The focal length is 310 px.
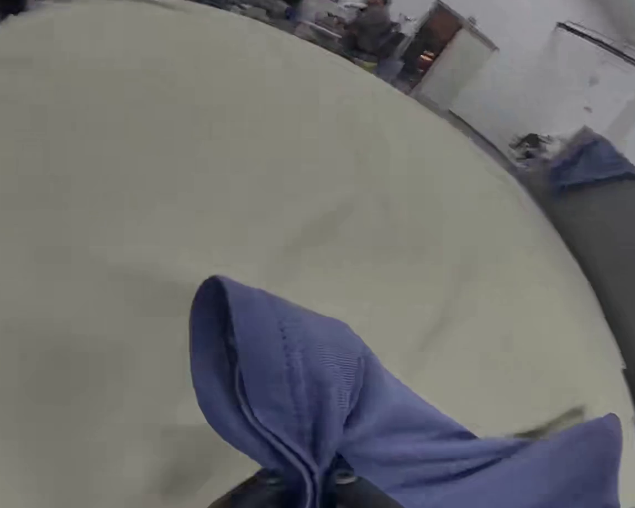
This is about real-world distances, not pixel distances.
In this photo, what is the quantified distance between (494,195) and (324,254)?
0.736 metres

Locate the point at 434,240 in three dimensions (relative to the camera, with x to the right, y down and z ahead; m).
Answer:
(0.150, -0.022, 0.392)

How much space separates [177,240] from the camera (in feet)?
0.685

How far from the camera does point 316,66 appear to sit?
2.570ft

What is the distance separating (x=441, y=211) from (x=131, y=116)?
1.434 ft

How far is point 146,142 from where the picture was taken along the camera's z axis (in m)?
0.265

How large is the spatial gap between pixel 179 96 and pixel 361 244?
292mm

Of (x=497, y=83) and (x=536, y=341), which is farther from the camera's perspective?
(x=497, y=83)

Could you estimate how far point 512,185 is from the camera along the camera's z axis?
1.172 m

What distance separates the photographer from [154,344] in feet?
0.520

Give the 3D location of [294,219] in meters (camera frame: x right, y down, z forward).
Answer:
(-0.020, -0.031, 0.281)

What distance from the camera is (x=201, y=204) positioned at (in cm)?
24.2

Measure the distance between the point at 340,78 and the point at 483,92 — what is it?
741.5 cm

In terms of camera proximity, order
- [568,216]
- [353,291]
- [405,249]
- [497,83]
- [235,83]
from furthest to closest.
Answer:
[497,83] > [568,216] > [235,83] > [405,249] > [353,291]

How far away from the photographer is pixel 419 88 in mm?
6410

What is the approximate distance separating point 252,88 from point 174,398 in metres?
0.467

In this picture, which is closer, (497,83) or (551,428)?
(551,428)

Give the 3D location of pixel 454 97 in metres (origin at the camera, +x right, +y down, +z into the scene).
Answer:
(3.112, -3.733, 6.436)

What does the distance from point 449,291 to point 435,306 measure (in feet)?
0.145

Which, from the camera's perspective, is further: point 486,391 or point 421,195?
point 421,195

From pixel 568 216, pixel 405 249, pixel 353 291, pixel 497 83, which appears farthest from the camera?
pixel 497 83

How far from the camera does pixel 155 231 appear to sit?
20.5 centimetres

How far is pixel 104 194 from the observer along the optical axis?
0.207 meters
